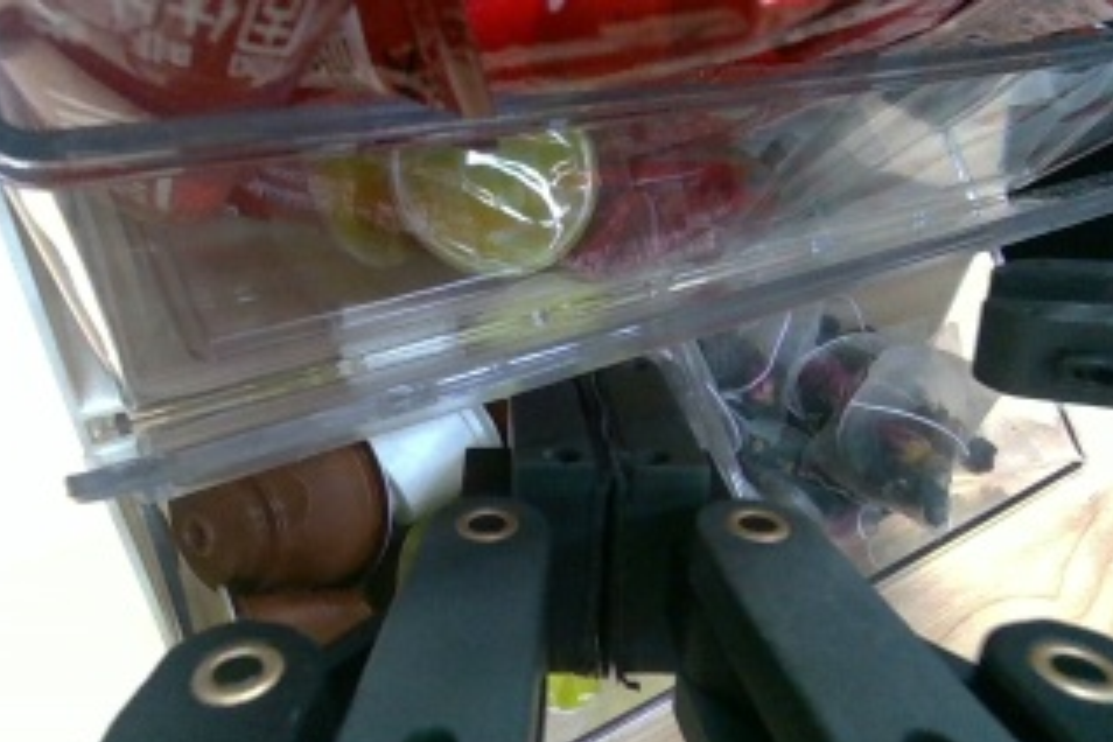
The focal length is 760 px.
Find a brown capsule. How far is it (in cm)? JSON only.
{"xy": [285, 530], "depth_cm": 16.6}
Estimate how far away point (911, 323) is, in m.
0.264
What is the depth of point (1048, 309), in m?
0.180
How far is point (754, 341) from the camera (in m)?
0.239
